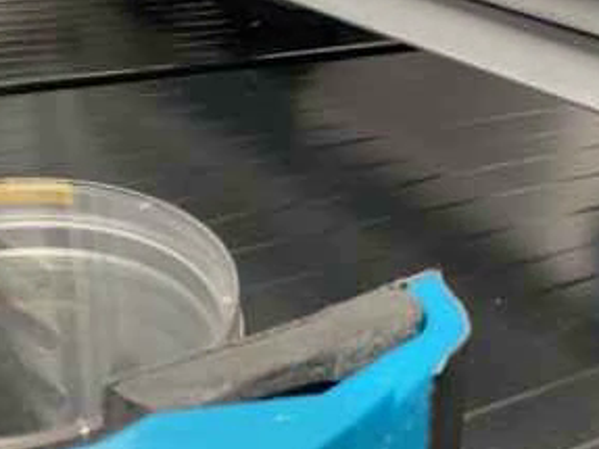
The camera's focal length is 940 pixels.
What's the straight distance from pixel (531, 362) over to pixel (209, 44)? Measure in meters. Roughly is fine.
In the real scene, pixel (531, 362) and pixel (209, 44) are separated by 0.24 m, point to point.
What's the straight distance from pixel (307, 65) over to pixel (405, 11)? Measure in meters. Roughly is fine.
In the real scene, pixel (307, 65) and pixel (405, 11) are separated by 0.10 m, point to point.
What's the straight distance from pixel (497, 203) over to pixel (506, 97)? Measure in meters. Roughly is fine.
In the real scene, pixel (497, 203) and pixel (506, 97) are separated by 0.09 m, point to point.
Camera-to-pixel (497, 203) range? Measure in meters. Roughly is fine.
The camera's distance to pixel (497, 203) comes out to 0.29 m.
